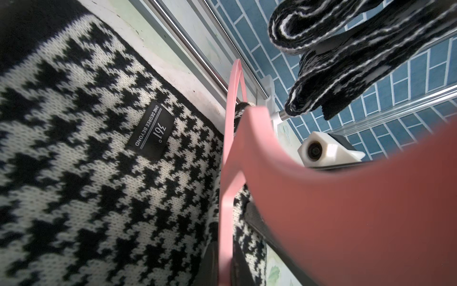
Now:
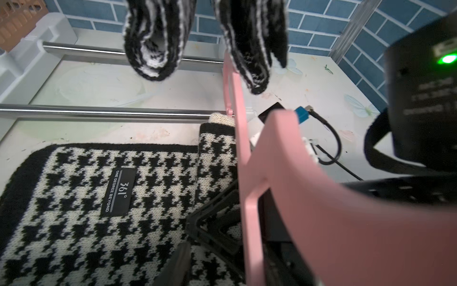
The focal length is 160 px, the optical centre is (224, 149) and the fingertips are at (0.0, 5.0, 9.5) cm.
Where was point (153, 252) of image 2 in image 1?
[174, 221]
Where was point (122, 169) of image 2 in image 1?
[161, 108]
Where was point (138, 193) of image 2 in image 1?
[171, 147]
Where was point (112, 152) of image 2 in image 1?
[154, 80]
